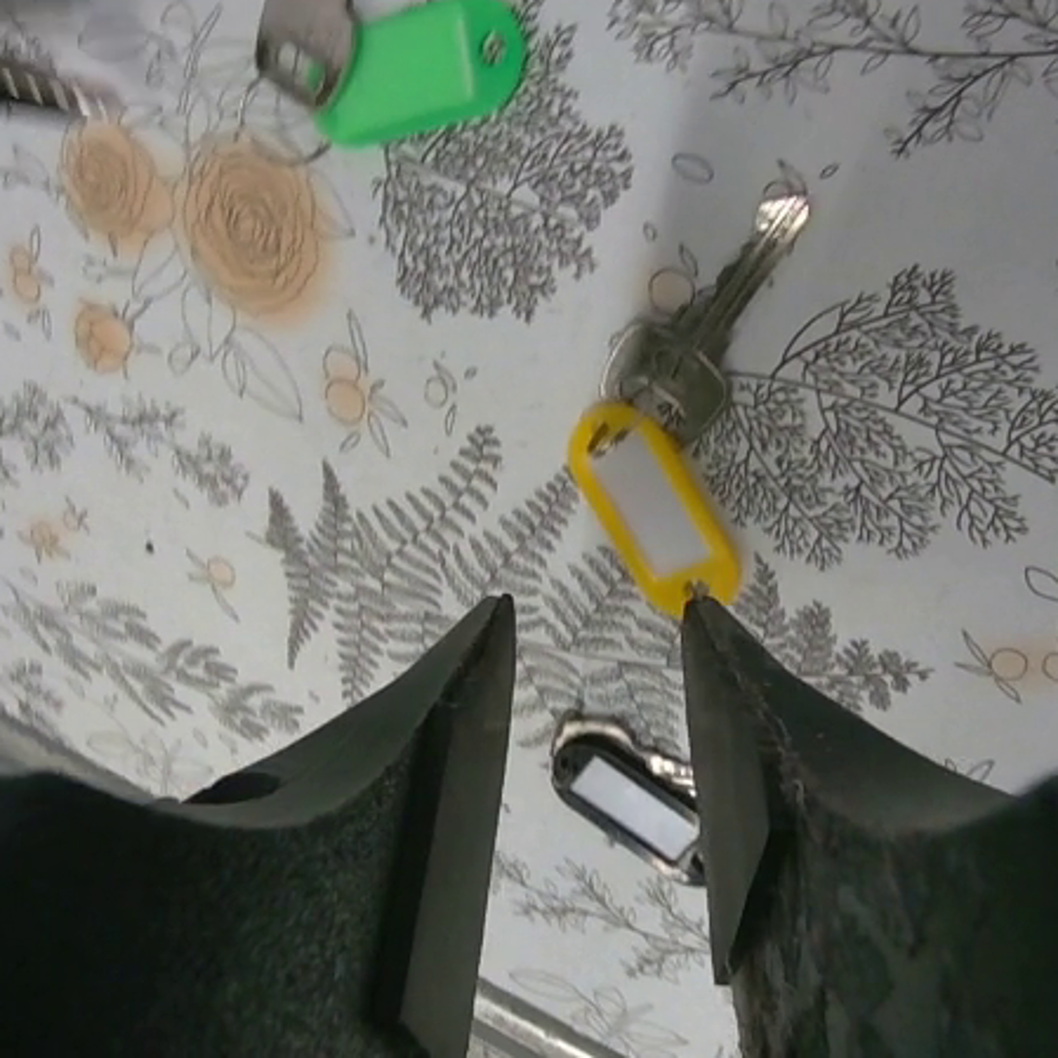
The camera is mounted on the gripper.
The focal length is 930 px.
Query: Discarding the one that sits lower in the picture, which of the silver key at <668, 361> or the green tag at <437, 67> is kept?
Result: the green tag
Query: Pushing a blind up over this picture from the bottom, which disappears first: the yellow key tag at <635, 479> or the green tag at <437, 67>?
Result: the yellow key tag
Query: In standard pixel coordinates, does the green tag at <437, 67> have a smaller x-coordinate than the yellow key tag at <635, 479>?
Result: yes
Query: In the camera image, which way does the gripper travel when it goes straight from the green tag at <437, 67> over to the silver key at <668, 361>: right or left?
Result: right
